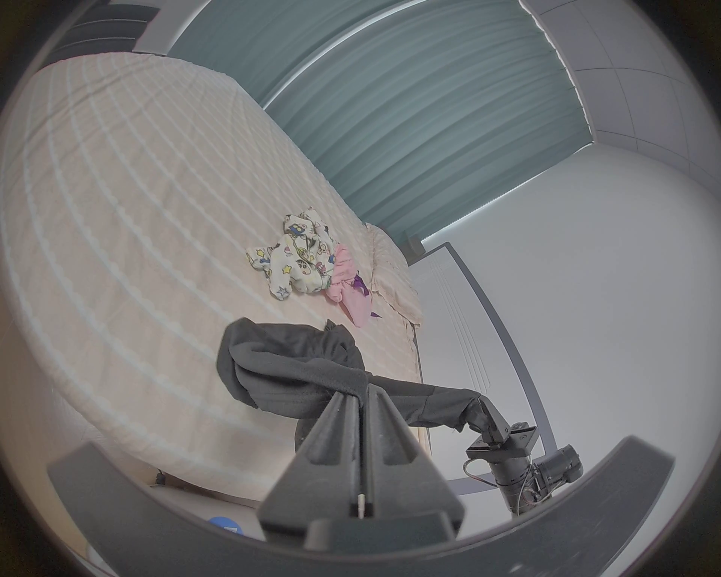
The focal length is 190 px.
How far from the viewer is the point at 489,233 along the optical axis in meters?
1.229

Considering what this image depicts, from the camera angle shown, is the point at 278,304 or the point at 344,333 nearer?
the point at 278,304

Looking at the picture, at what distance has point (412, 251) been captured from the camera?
64.94 inches

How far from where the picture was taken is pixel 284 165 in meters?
0.780

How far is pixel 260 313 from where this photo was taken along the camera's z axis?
1.231 ft

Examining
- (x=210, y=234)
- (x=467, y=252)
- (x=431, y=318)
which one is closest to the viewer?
(x=210, y=234)

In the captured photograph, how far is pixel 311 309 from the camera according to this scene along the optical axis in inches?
20.25

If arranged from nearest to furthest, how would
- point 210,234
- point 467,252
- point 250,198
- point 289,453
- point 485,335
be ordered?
point 289,453
point 210,234
point 250,198
point 485,335
point 467,252

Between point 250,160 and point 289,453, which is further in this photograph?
point 250,160

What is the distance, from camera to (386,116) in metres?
1.169

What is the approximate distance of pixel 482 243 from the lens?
121.2 cm

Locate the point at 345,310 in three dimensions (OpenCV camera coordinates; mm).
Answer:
(-50, 72, 653)

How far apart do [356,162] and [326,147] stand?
0.270 meters

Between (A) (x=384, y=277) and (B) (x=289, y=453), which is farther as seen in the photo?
(A) (x=384, y=277)

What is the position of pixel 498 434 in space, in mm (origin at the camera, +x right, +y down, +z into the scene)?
(187, 196, 188)

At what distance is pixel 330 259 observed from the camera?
56.2cm

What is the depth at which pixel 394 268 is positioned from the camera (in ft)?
3.597

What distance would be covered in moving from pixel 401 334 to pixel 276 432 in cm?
76.2

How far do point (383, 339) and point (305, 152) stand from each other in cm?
155.5

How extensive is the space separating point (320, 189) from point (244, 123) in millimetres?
525

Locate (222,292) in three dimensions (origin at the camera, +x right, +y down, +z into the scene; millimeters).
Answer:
(-261, 6, 323)

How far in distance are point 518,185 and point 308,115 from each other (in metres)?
1.914

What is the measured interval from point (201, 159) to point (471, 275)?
1331mm
